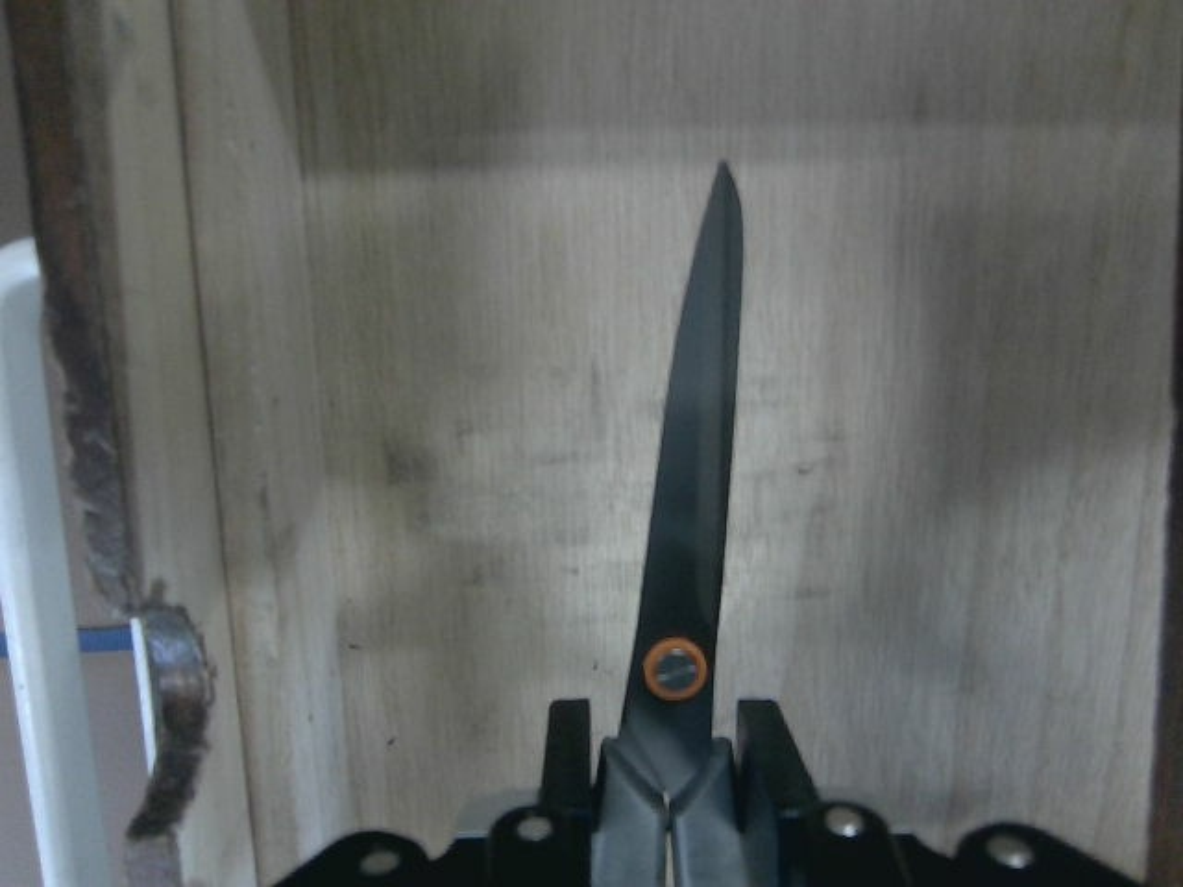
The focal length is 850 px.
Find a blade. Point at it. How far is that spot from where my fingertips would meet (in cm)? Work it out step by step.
Where the fingertips would meet: at (662, 753), depth ≈ 16.0 cm
Blade: at (662, 734), depth ≈ 14.0 cm
Ahead = object depth - fingertip depth = 14.0 - 16.0 = -2.0 cm
Right of the fingertips ≈ -0.1 cm
Down from the fingertips ≈ -1.0 cm
Distance = √(ahead² + right² + down²) = √((-2.0)² + (-0.1)² + (-1.0)²) = 2.2 cm
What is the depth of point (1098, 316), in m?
0.20
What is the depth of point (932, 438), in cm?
20.7
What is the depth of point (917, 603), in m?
0.21
